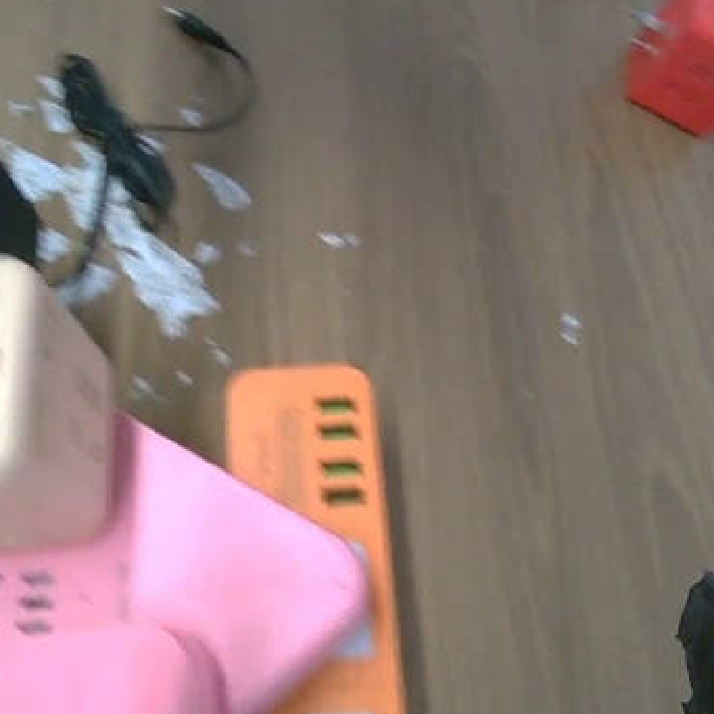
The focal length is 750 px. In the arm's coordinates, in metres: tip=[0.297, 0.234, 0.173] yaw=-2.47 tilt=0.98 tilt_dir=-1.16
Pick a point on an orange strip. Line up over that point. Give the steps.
Orange strip: pixel (302, 417)
Going straight down, the gripper lands at: (193, 689)
Gap right in the image ≈ 0.037 m
Gap up in the image ≈ 0.088 m
Image right, in the arm's axes = (cos(yaw), sin(yaw)) = (cos(-2.47), sin(-2.47)) = (-0.783, -0.622)
Image up, in the arm's axes = (-sin(yaw), cos(yaw)) = (0.622, -0.783)
Move = gap right × image right + gap up × image up = 0.037 × (-0.783, -0.622) + 0.088 × (0.622, -0.783) = (0.026, -0.092) m
New position = tip + move = (0.297, 0.234) + (0.026, -0.092) = (0.323, 0.142) m
Length of the move = √(0.026² + (-0.092)²) = 0.096 m
Lined up before moving (within 0.02 m)? 0.096 ≥ 0.02, so no
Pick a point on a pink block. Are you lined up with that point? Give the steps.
Pink block: pixel (152, 665)
Going straight down, the gripper lands at: (193, 689)
Gap right in the image ≈ -0.010 m
Gap up in the image ≈ 0.005 m
Image right, in the arm's axes = (cos(yaw), sin(yaw)) = (cos(-2.47), sin(-2.47)) = (-0.783, -0.622)
Image up, in the arm's axes = (-sin(yaw), cos(yaw)) = (0.622, -0.783)
Move = gap right × image right + gap up × image up = -0.010 × (-0.783, -0.622) + 0.005 × (0.622, -0.783) = (0.011, 0.002) m
New position = tip + move = (0.297, 0.234) + (0.011, 0.002) = (0.308, 0.236) m
Length of the move = √(0.011² + 0.002²) = 0.011 m
Lined up (within 0.02 m)? 0.011 < 0.02, so yes
